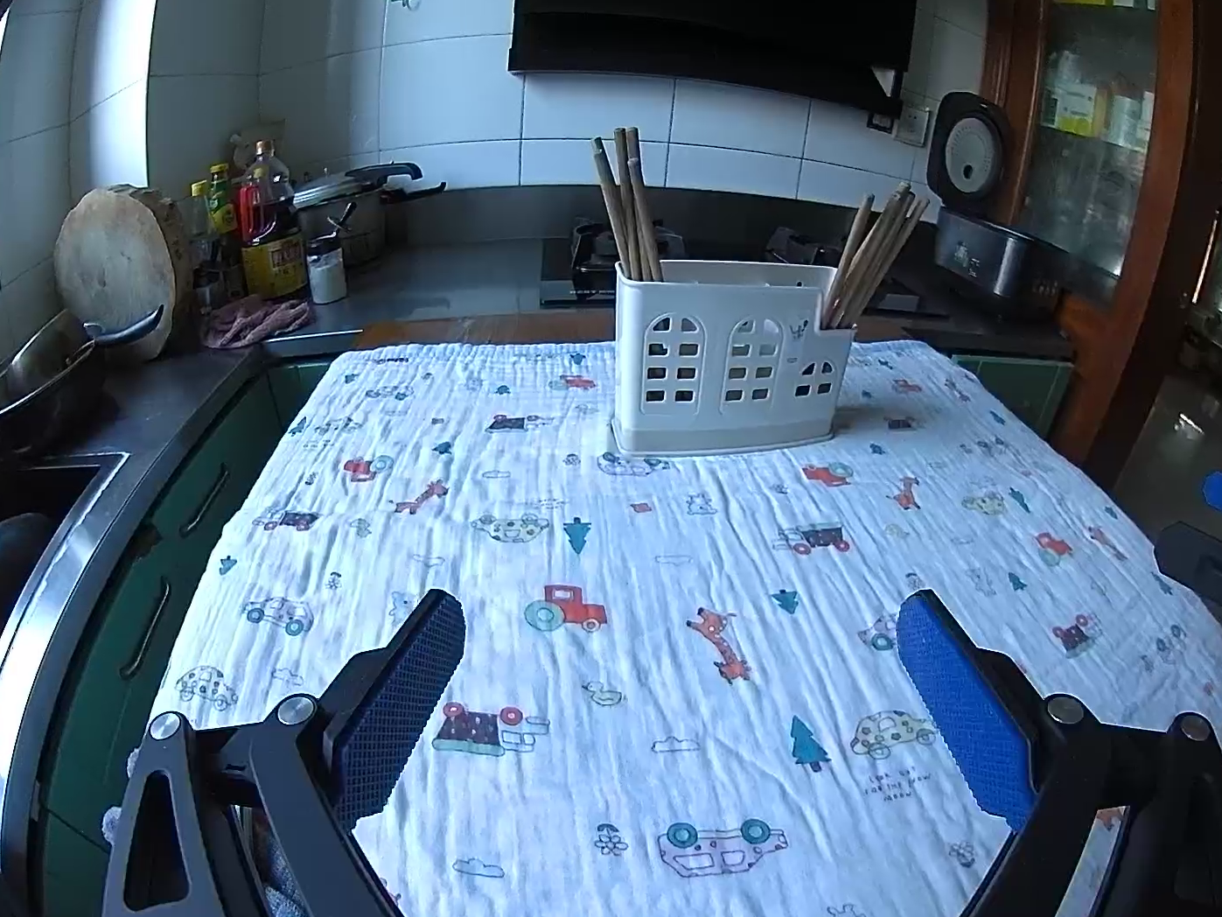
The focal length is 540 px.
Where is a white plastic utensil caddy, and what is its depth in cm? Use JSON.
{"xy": [726, 357], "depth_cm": 39.8}
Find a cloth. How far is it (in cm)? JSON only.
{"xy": [682, 780], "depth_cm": 21.3}
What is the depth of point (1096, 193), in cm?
89.8
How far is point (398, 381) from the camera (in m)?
0.50
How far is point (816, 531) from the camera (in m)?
0.37
